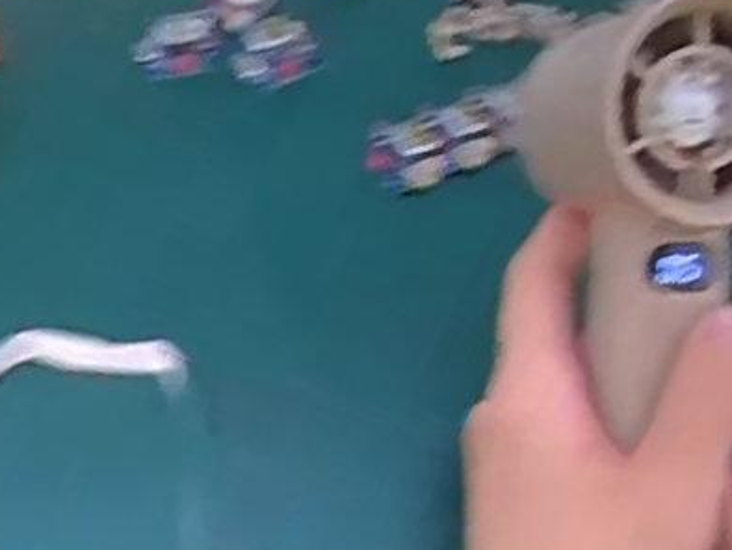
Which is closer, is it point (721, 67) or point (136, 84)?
point (721, 67)

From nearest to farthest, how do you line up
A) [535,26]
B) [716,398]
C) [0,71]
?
[716,398], [0,71], [535,26]

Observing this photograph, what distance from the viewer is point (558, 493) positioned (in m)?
0.299

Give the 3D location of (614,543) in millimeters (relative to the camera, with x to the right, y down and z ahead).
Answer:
(59, 65, 296)

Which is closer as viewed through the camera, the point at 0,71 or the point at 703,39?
the point at 703,39

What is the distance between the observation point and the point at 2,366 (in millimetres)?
361

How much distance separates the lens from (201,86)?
1.477 feet

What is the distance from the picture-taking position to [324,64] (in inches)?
18.02

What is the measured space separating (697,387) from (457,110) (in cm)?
17.5

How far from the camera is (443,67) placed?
0.474 meters

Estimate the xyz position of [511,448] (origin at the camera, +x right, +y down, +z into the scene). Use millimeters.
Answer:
(37, 45, 311)

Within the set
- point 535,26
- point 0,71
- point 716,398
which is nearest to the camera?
point 716,398

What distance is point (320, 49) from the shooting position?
0.459m

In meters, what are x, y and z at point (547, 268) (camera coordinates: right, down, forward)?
(0.050, -0.002, 0.341)

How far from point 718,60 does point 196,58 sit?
212mm

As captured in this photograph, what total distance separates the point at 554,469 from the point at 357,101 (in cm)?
20.7

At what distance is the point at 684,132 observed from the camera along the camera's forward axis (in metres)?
0.314

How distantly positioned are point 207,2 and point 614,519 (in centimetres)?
26.6

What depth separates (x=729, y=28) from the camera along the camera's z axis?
1.010 feet

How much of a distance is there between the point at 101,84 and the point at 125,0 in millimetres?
44

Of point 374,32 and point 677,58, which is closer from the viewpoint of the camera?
point 677,58

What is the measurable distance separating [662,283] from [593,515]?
0.065 m

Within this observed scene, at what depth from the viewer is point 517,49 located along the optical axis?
0.478 metres
